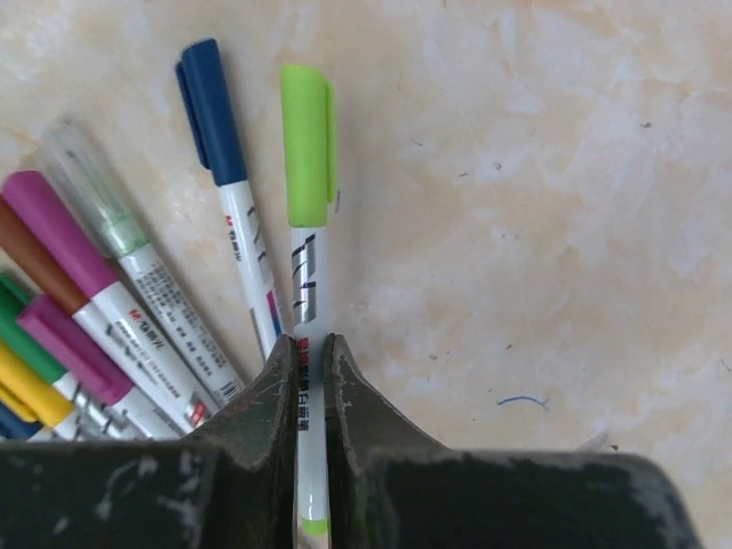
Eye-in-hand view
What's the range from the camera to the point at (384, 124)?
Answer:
~16.3 cm.
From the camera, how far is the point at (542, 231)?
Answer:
~18.0 cm.
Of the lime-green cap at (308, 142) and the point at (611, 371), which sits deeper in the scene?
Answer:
The point at (611, 371).
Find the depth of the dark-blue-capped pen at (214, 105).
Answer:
~14.4 cm.
